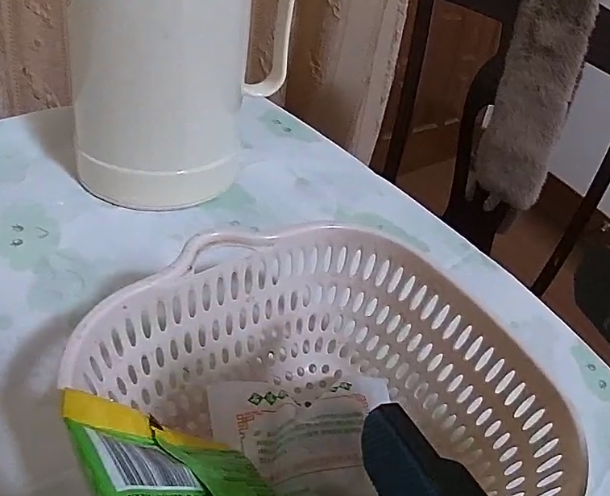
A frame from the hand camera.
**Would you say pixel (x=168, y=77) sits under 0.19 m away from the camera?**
no

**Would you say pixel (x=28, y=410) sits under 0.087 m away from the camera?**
no

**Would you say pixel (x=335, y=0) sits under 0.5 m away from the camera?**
no

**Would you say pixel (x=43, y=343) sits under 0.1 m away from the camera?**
no

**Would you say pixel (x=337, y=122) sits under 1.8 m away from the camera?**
yes

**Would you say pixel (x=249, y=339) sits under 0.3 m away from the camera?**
yes

